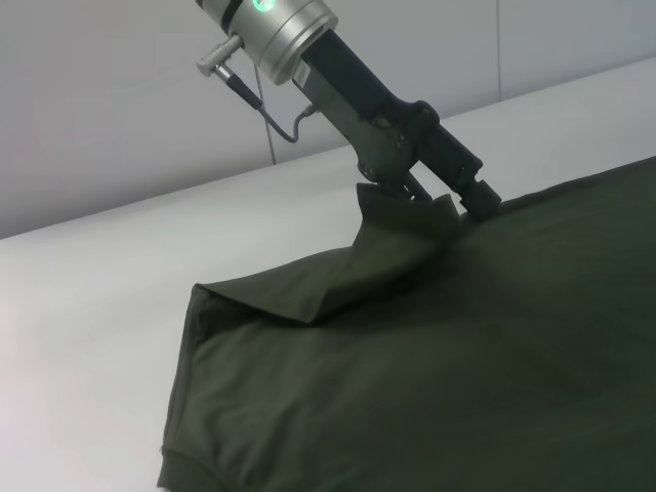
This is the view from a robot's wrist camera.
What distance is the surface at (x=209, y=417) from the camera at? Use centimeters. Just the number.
39
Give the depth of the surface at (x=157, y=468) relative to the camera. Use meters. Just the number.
0.37
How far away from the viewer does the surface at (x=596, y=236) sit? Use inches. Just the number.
21
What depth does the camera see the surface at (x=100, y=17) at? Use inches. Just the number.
30
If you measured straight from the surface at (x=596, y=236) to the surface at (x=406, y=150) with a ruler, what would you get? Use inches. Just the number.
7
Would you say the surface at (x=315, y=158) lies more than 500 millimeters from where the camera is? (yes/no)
Yes.
